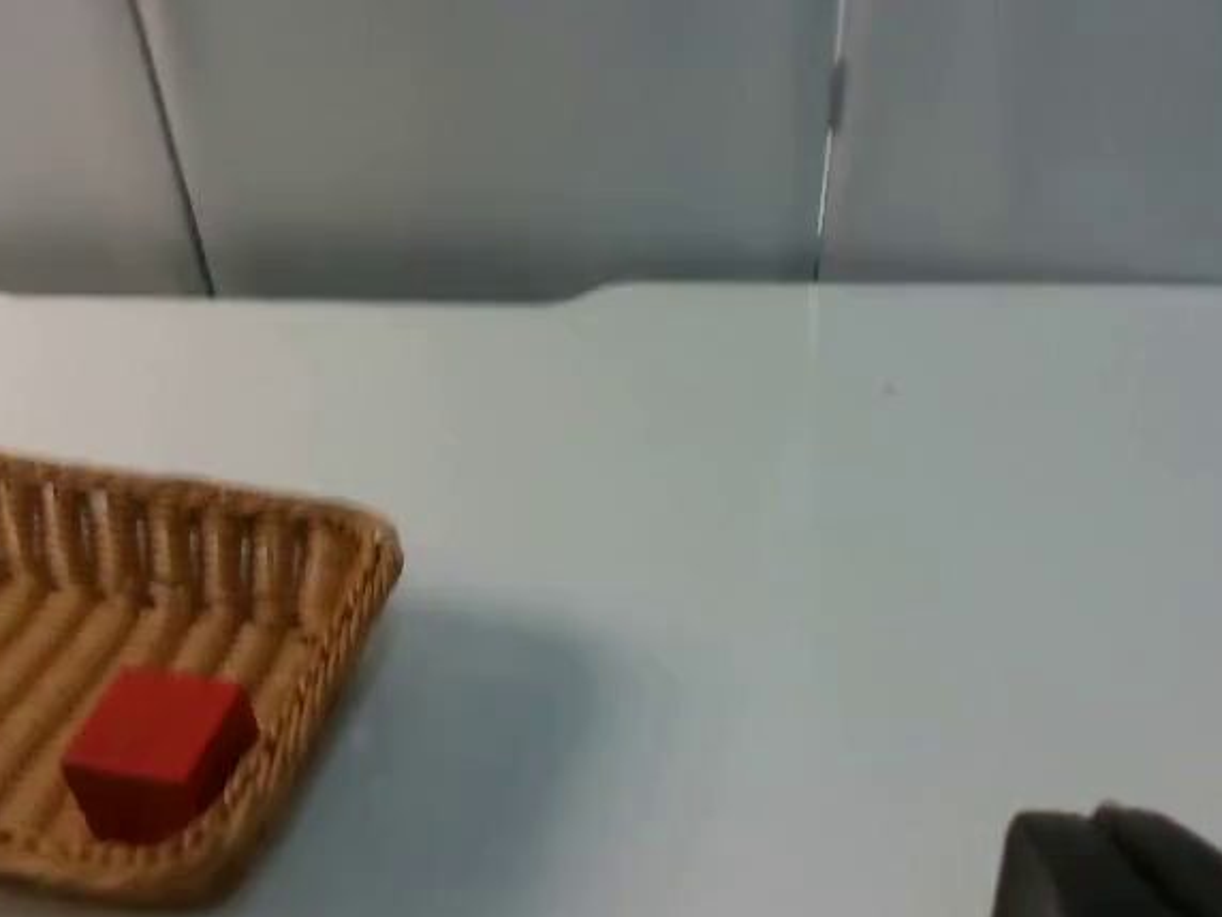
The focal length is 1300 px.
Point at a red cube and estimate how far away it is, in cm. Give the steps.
Location: (163, 738)
Endpoints: (98, 834), (207, 678)
Apparent size = sqrt((207 - 98)^2 + (834 - 678)^2) = 190 px
True size: about 7.1 cm
Depth = focal length * true size / apparent size = 1300 * 7.1 / 190 = 48.6 cm
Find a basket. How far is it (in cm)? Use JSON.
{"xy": [58, 576], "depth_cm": 61.6}
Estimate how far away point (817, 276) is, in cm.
85.7
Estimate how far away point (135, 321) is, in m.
0.80
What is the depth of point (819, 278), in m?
0.86
